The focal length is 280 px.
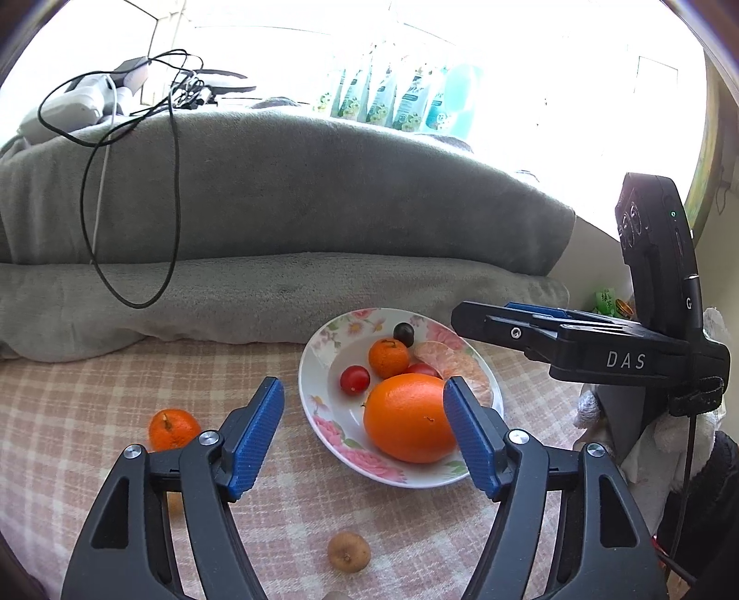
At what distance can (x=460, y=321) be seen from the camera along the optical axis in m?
0.142

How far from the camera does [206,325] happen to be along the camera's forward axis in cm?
21.7

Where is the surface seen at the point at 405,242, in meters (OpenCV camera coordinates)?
(0.044, -0.068, 0.294)

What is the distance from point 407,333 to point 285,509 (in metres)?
0.185

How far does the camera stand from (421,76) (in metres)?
0.486

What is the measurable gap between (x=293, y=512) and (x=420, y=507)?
0.093 metres

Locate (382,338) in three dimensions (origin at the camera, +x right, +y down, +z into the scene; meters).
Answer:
(0.018, 0.031, 0.277)

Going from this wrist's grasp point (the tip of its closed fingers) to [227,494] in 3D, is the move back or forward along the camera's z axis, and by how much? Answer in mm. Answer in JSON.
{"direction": "back", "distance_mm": 73}

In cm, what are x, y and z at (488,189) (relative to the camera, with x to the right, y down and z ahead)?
(14.0, -13.2, 27.9)

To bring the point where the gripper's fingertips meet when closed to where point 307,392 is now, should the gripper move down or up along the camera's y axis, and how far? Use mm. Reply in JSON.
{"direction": "down", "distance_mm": 27}

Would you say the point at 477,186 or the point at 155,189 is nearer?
the point at 155,189

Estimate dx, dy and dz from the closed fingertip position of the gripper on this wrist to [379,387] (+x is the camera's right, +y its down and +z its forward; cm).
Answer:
(1.1, 2.1, 6.1)

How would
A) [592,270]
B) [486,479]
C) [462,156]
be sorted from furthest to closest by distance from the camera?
1. [592,270]
2. [462,156]
3. [486,479]

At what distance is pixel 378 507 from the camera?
0.167 metres

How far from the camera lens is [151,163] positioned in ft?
0.523

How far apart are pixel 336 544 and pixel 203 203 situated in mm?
269

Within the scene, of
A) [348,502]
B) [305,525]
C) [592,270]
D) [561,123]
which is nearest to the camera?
[305,525]

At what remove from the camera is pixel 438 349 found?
262mm

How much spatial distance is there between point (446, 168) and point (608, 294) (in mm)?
648

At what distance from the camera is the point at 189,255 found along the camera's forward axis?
22.5 centimetres

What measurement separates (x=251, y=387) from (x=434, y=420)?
0.150m

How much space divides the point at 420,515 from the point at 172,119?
359 millimetres

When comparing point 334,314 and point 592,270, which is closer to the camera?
point 334,314

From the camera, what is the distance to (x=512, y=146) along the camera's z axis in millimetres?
1070

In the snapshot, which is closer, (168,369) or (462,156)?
(168,369)

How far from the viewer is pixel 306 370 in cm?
21.2

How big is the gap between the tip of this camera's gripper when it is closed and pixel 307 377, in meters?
0.090
